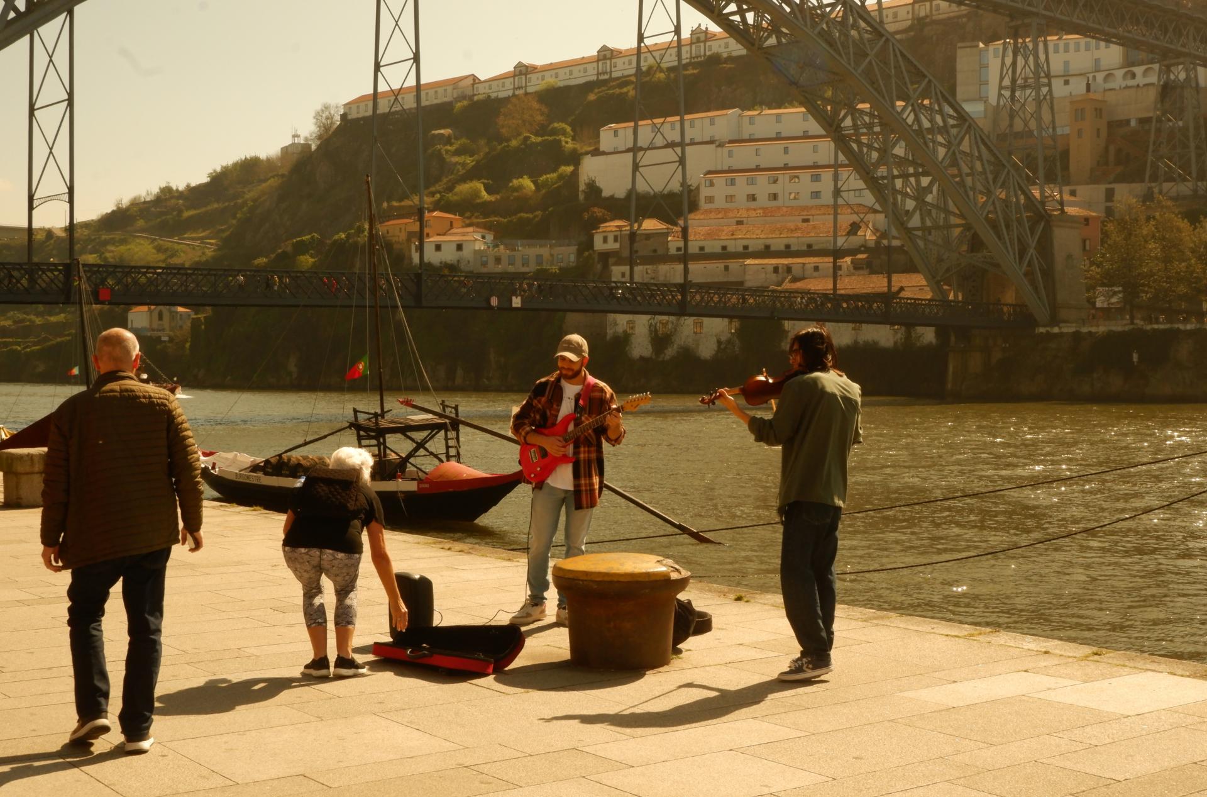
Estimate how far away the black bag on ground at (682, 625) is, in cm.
694.9
